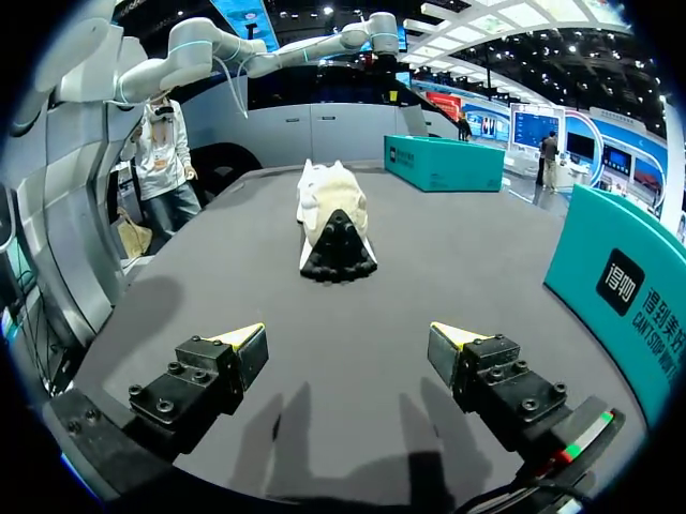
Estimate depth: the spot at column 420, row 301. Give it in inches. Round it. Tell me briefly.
The spot at column 420, row 301 appears at a camera distance of 9 inches.
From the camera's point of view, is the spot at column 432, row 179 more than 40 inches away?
no
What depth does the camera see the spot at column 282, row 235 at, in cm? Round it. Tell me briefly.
The spot at column 282, row 235 has a depth from the camera of 37 centimeters.
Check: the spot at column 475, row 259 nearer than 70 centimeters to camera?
yes
